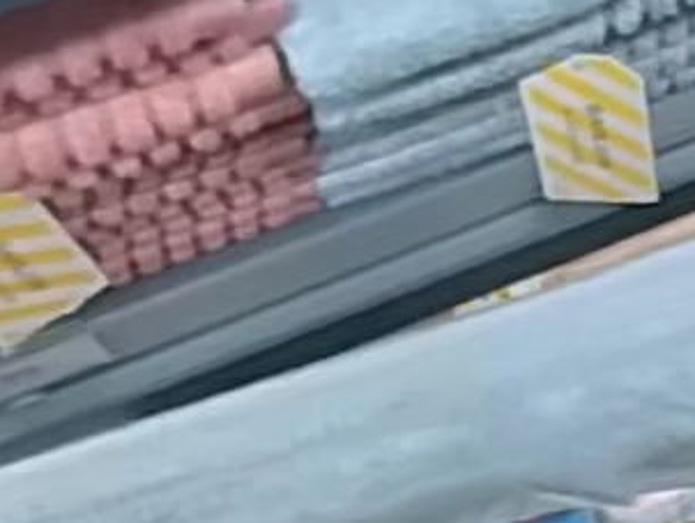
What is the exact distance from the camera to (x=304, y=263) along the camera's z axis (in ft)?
1.780

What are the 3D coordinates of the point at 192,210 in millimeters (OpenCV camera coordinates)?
(-50, -16, 503)

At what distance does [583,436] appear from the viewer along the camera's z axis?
13.59 inches

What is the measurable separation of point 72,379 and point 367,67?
0.644 feet

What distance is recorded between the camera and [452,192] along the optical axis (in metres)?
0.544

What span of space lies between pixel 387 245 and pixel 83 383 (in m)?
0.119

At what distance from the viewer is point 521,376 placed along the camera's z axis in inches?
13.11

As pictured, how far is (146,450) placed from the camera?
1.094ft

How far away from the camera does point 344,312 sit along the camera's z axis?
552 mm

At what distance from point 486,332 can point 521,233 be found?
224 mm

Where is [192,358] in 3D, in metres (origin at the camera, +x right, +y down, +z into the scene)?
(-0.055, 0.035, 0.551)

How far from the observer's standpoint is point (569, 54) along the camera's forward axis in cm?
44.2

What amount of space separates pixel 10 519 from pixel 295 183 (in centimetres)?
20.2

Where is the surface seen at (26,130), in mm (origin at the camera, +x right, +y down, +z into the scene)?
(-81, -33, 396)

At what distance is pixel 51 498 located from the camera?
33.7 cm

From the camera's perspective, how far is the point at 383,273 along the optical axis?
21.71 inches
